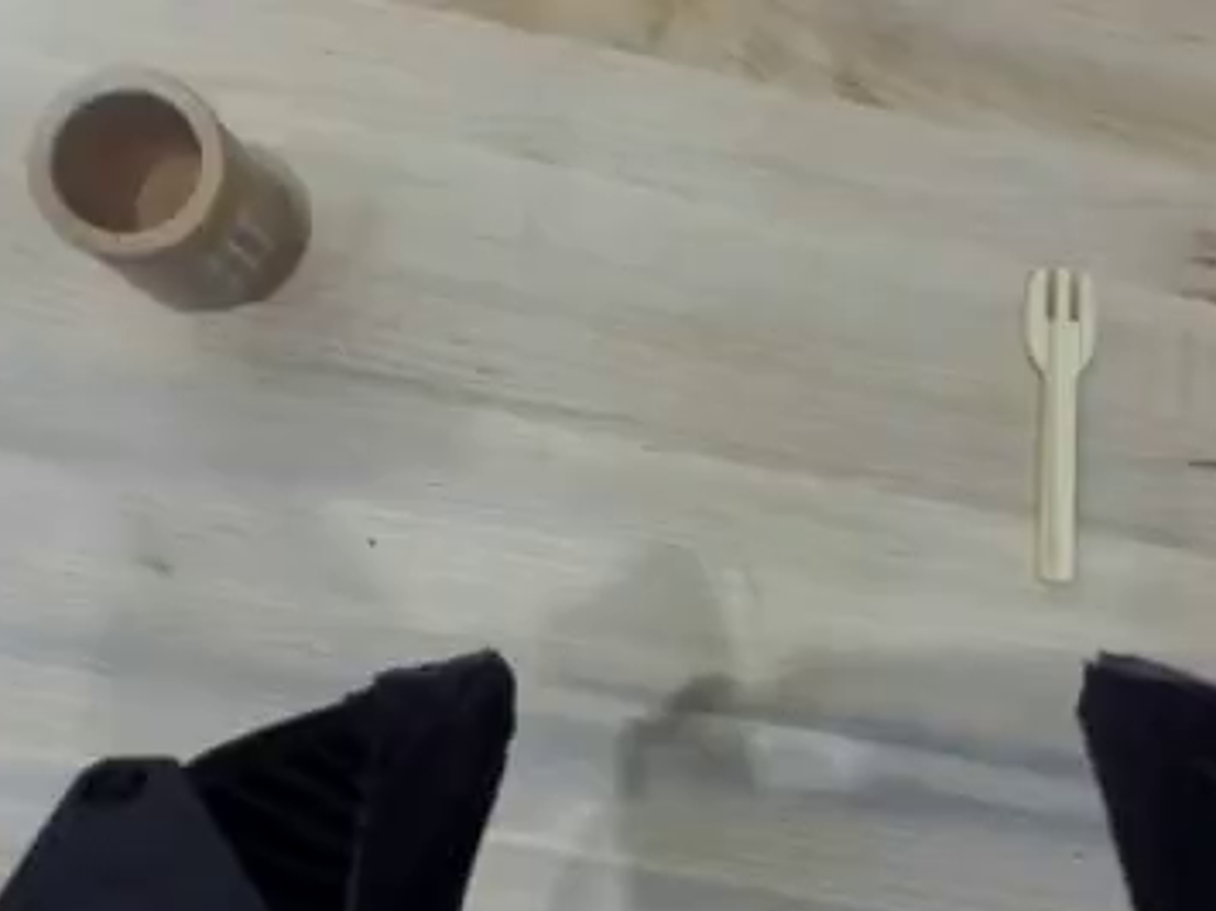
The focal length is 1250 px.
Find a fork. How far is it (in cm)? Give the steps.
Position in the image: (1063, 296)
Opposite edges: (1060, 268), (1060, 580)
Apparent size = 580 − 268 = 312 px
Real size ≈ 11.2 cm
Distance from the camera = focal length × real size ÷ apparent size = 1250 × 11.2 ÷ 312 = 44.9 cm
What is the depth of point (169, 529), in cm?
42.4
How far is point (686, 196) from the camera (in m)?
0.44
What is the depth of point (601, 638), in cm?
43.2
